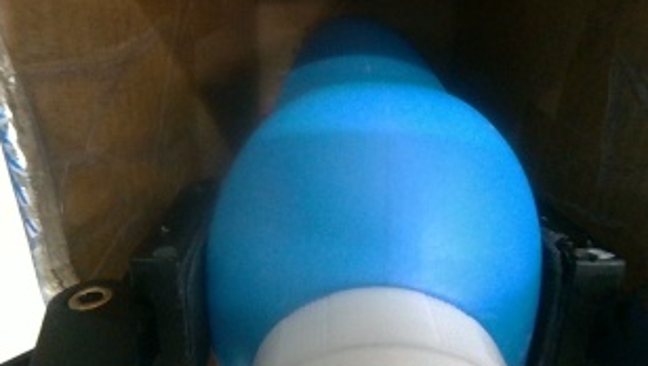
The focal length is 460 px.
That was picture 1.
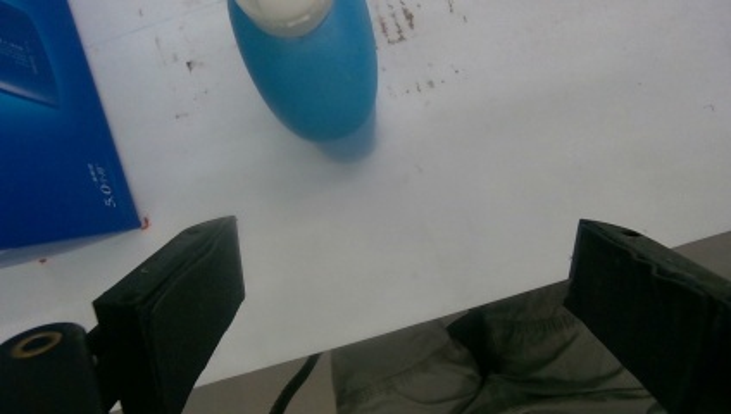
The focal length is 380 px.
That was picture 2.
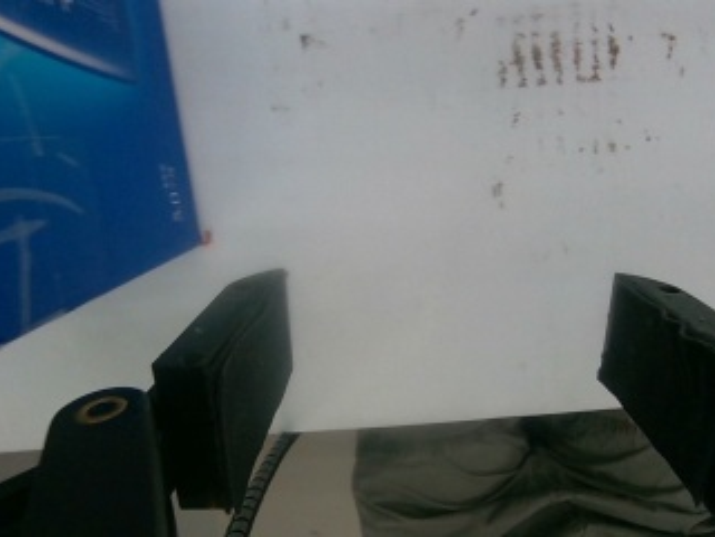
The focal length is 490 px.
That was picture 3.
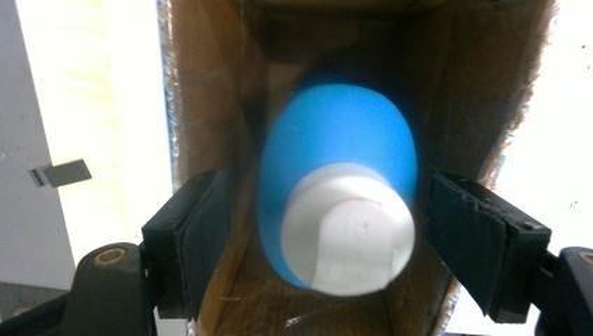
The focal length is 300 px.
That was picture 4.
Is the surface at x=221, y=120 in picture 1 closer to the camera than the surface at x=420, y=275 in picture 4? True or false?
false
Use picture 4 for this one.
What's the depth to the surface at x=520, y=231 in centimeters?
6
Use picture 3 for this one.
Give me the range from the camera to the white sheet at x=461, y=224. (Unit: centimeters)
31
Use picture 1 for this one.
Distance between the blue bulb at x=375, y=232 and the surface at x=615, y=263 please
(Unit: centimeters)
4
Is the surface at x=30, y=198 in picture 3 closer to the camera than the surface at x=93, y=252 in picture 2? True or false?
true
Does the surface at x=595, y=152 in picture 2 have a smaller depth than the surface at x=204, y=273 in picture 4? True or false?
false
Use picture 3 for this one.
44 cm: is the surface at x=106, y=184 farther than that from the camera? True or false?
false
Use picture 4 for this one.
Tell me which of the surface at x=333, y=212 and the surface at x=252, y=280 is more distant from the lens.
surface at x=252, y=280
